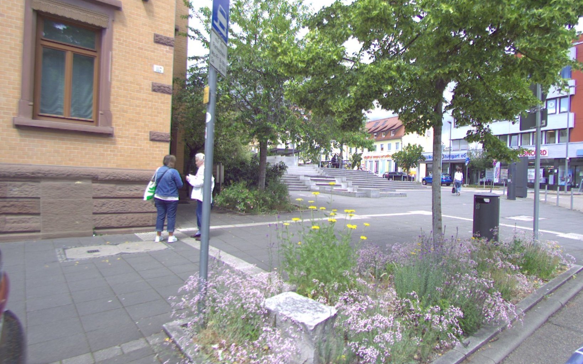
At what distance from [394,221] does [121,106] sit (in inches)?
288

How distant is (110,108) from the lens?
24.8ft

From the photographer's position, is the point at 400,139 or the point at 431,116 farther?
the point at 400,139

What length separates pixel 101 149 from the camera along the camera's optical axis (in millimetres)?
7506

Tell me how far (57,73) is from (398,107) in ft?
22.2

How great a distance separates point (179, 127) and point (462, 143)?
1923 inches

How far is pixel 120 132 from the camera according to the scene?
25.3 ft

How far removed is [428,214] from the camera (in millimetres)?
11600

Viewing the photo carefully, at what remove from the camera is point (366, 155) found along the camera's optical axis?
73.4 metres

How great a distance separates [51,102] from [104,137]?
115cm

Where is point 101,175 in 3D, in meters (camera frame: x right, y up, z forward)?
(-3.89, 0.14, 7.41)

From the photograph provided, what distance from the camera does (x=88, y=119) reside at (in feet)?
24.7

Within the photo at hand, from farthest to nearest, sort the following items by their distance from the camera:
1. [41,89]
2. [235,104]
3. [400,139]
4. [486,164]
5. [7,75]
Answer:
[400,139], [486,164], [235,104], [41,89], [7,75]

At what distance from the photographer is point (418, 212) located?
467 inches

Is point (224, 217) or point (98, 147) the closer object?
point (98, 147)

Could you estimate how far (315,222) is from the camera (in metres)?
9.28

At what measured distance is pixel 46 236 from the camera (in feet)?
22.6

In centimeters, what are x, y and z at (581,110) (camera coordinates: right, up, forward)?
(3224, 770, 3809)

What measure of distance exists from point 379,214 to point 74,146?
323 inches

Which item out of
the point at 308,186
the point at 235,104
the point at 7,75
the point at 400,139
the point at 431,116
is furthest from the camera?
the point at 400,139

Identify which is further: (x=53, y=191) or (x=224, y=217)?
(x=224, y=217)

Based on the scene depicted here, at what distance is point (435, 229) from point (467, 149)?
4398 cm

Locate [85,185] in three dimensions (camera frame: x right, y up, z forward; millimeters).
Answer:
(-4240, -71, 7456)
